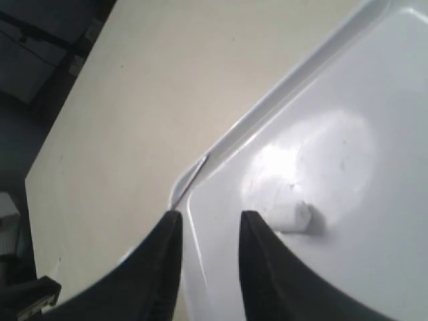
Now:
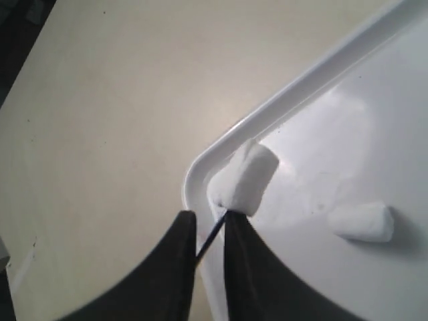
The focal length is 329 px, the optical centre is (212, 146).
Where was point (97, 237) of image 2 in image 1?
[107, 250]
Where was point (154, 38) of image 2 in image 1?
[156, 83]
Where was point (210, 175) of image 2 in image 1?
[190, 191]
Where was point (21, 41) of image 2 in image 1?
[64, 91]
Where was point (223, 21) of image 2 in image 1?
[204, 67]
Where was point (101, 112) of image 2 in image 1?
[116, 146]
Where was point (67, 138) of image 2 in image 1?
[89, 170]
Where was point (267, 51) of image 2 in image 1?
[232, 90]
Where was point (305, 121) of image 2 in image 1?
[255, 142]
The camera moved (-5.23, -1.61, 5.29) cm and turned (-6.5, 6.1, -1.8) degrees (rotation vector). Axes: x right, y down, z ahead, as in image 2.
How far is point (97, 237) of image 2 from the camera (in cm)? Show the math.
In image 1: (107, 250)
Lens distortion: small
Without the rotation = (107, 250) rotated by (6.5, -6.1, 1.8) degrees = (68, 210)
Parallax in x = 68 − 97 = -29 px
Pixels from centre = 68 − 212 = -144 px
Depth = (focal length × move right − pixels from centre × move ahead) / parallax = (329 × (-5.23) − (-144) × 5.29) / (-29) = (-1720.67 − (-761.76)) / (-29) = -958.91 / (-29) = 33.1 cm
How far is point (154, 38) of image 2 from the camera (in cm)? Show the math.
In image 1: (156, 83)
Lens distortion: small
Without the rotation = (156, 83) rotated by (6.5, -6.1, 1.8) degrees = (120, 39)
Parallax in x = 120 − 154 = -34 px
Pixels from centre = 120 − 212 = -92 px
Depth = (focal length × move right − pixels from centre × move ahead) / parallax = (329 × (-5.23) − (-92) × 5.29) / (-34) = (-1720.67 − (-486.68)) / (-34) = -1233.99 / (-34) = 36.3 cm
